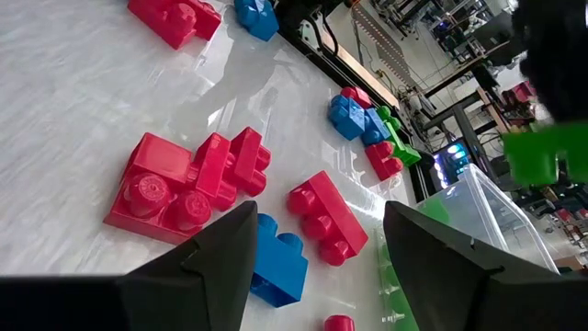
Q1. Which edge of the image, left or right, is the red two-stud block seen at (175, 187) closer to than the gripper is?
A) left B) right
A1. A

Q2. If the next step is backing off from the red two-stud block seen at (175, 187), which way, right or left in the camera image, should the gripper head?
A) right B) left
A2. A

